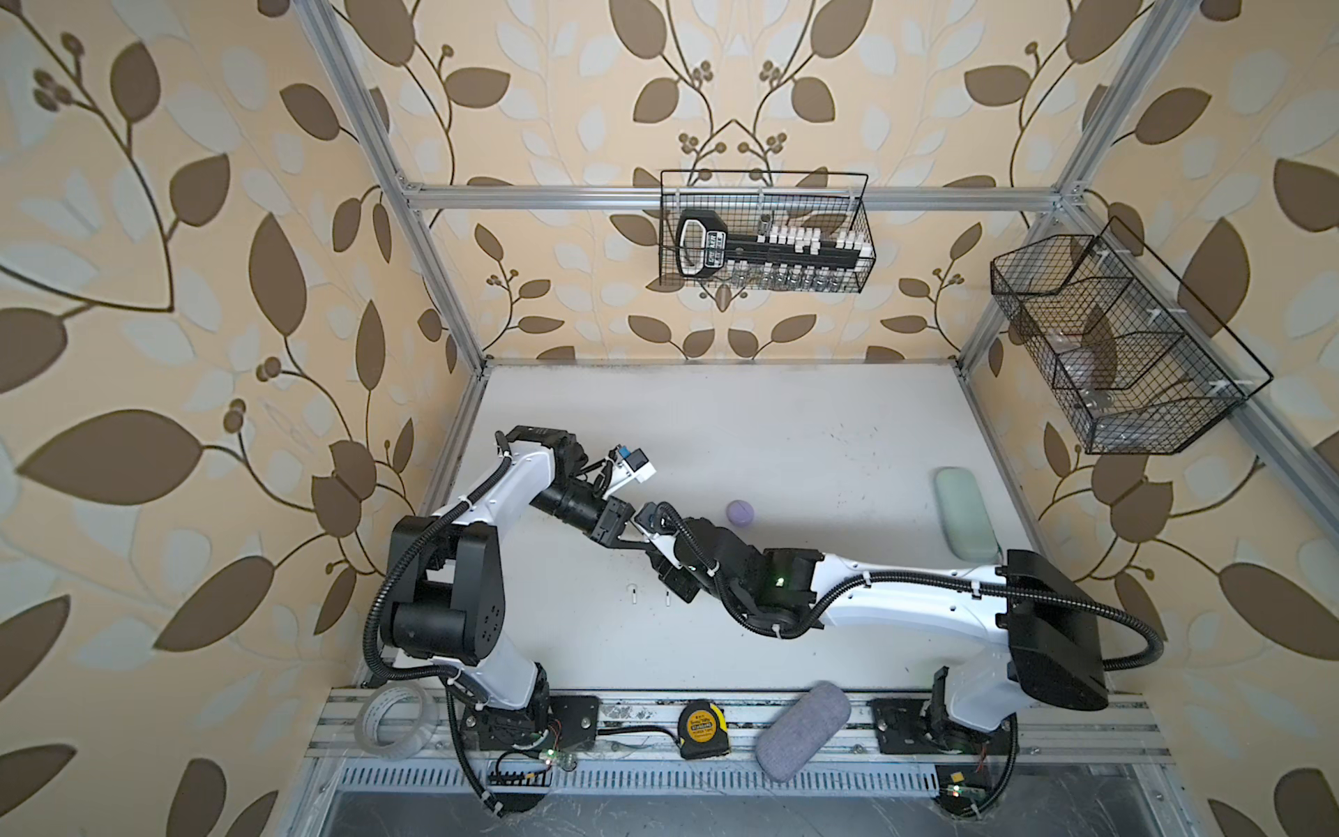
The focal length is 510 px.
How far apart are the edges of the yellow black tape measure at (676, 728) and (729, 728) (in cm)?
7.5
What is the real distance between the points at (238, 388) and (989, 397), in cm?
138.1
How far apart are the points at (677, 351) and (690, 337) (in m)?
0.058
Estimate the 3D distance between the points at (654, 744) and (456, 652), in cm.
41.2
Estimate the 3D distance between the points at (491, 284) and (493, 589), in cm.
80.2
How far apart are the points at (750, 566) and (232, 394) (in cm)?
65.0
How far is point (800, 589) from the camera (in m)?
0.551
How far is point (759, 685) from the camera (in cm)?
79.2
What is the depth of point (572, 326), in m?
1.184
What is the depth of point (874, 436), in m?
1.090
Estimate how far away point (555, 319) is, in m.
1.166
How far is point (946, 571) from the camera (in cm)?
48.3
